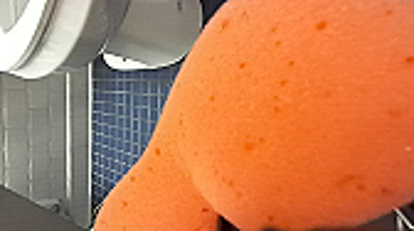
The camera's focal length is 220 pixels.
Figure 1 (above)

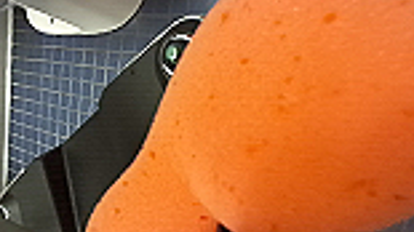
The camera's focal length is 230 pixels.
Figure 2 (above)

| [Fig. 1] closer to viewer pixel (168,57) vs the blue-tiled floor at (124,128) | pixel (168,57) |
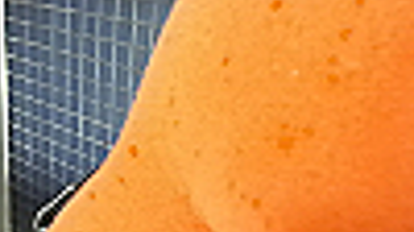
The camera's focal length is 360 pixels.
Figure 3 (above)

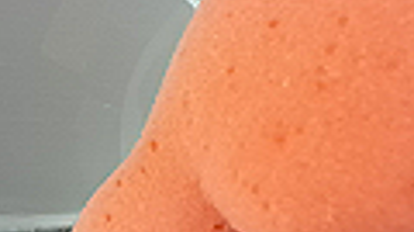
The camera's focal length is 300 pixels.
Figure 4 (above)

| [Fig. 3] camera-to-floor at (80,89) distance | 93.8 centimeters |
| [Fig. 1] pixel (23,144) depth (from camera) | 89.5 centimeters |
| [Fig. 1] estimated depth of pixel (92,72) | 108.7 centimeters |
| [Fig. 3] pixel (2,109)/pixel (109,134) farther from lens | pixel (2,109) |
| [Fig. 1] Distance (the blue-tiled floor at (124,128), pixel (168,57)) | 42.4 centimeters |
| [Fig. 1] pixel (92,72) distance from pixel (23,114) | 34.9 centimeters |
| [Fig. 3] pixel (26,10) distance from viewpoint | 98.0 centimeters |
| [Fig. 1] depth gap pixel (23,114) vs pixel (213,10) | 22.7 centimeters |
